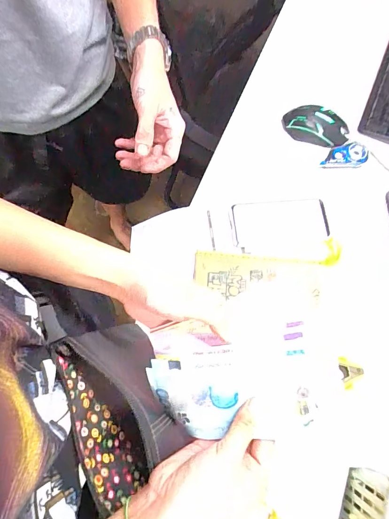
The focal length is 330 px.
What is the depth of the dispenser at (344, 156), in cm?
57.6
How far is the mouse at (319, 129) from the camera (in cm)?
58.3
